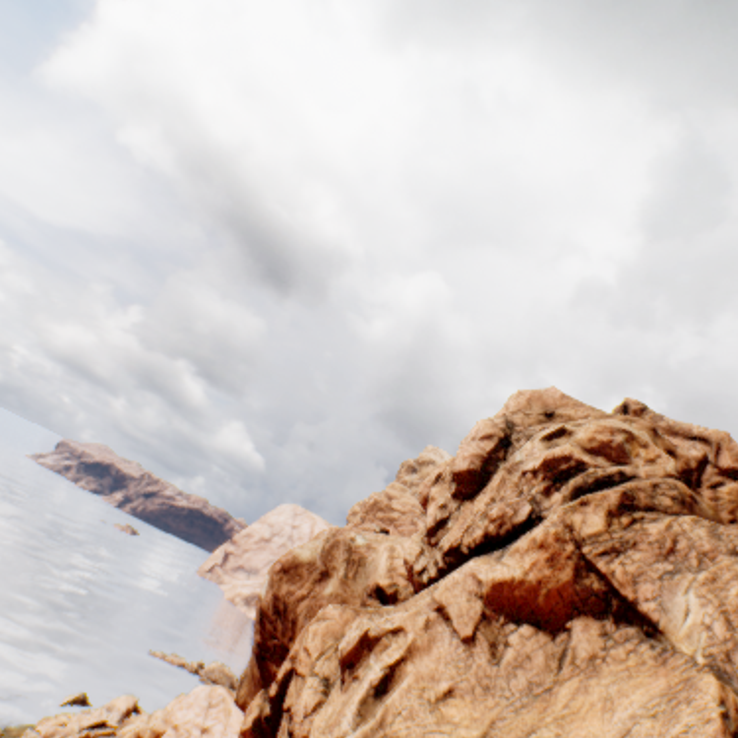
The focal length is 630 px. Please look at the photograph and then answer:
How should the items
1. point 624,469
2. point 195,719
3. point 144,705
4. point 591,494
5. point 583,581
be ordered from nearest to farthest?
point 583,581, point 591,494, point 624,469, point 195,719, point 144,705

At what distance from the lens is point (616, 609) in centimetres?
2354

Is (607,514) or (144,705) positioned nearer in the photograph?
(607,514)

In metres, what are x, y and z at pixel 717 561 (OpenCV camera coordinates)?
(13.85, 7.71, 24.18)

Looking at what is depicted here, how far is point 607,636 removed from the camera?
2316 centimetres

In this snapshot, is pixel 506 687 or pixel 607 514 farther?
pixel 607 514

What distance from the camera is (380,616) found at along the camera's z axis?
24.8 m

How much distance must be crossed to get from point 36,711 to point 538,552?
5941 cm

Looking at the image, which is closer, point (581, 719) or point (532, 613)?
point (581, 719)

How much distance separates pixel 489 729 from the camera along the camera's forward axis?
21118 mm

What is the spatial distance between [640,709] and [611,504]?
7.73 meters

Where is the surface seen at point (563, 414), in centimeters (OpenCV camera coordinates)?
(1049, 254, 3270)

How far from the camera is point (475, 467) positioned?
29.1m

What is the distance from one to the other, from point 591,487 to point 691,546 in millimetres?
4382

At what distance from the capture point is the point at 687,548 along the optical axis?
80.3 feet

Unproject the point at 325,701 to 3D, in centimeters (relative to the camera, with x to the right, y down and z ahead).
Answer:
(-149, 1314, 2588)

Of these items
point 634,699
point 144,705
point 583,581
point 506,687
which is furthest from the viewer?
point 144,705

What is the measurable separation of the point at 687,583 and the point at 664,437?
34.4 ft

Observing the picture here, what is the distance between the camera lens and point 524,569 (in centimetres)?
2431

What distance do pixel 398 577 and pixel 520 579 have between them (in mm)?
13150

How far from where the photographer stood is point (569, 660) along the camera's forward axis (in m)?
22.8

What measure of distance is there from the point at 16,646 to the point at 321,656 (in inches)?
2521

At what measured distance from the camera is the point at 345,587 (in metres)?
39.1
